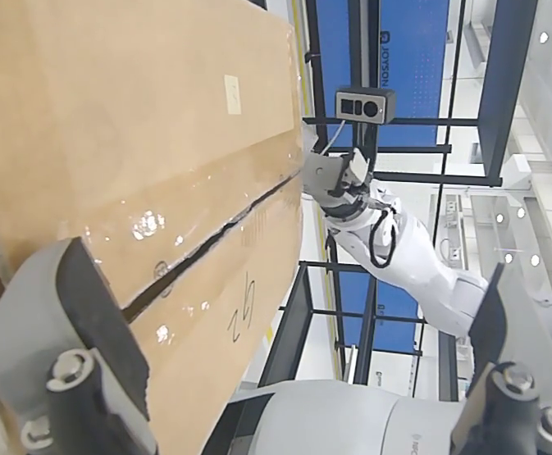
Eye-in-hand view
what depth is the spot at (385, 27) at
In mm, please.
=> 2710 millimetres
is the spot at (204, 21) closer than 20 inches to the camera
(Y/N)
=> Y
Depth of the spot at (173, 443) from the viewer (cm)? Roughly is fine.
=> 18 centimetres
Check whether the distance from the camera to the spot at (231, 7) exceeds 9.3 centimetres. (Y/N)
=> Y
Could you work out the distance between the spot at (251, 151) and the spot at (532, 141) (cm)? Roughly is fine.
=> 677 centimetres
